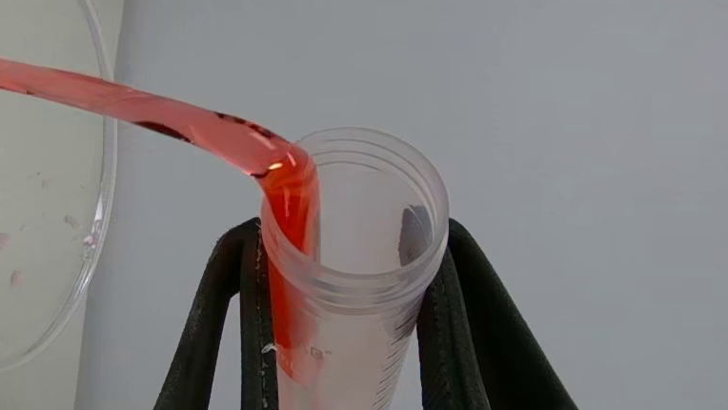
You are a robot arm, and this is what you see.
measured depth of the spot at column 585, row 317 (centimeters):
38.1
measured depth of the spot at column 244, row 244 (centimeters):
9.3
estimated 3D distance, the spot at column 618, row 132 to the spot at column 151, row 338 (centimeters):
31.1
